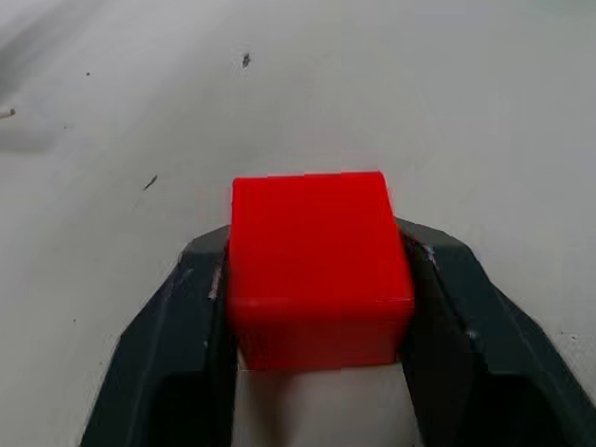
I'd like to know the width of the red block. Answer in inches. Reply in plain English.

The estimated width of the red block is 1.2 in.

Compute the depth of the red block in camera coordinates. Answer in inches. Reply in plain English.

From the viewpoint of this photo, the red block is 2.8 in away.

